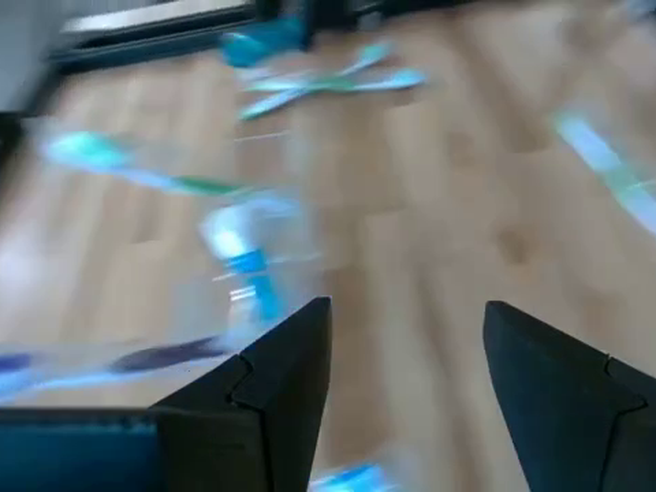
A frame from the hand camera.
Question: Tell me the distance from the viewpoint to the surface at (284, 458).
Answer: about 69 mm

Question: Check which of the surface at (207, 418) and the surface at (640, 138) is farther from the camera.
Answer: the surface at (640, 138)

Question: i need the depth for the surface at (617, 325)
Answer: about 285 mm

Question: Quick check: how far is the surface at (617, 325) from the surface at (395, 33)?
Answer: about 466 mm

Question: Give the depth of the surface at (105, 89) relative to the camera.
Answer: about 618 mm

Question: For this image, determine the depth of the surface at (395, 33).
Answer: about 587 mm

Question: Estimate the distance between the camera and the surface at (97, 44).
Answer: about 662 mm

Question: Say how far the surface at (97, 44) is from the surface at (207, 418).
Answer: about 757 mm

